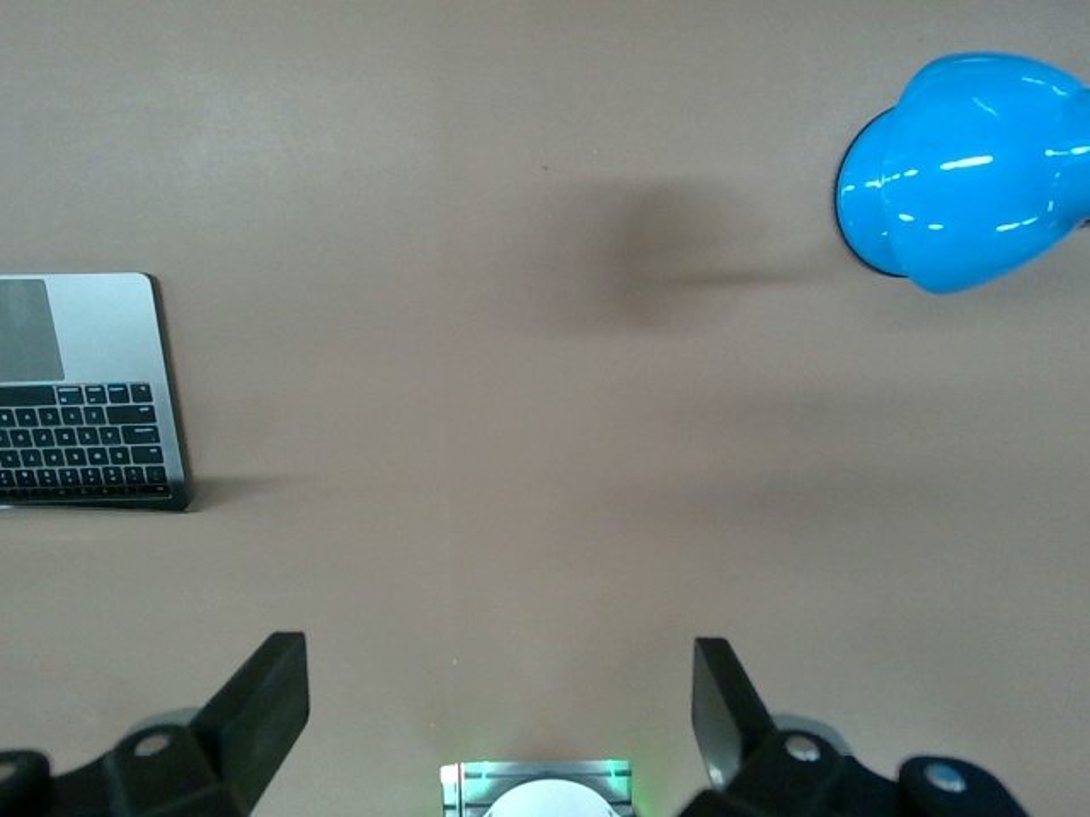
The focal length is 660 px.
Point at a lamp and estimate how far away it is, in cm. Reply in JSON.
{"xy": [963, 171], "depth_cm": 31.5}
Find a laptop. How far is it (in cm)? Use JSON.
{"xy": [84, 397], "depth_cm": 56.0}
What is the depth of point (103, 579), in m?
0.611
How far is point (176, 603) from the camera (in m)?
0.619
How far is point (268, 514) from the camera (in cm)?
60.0
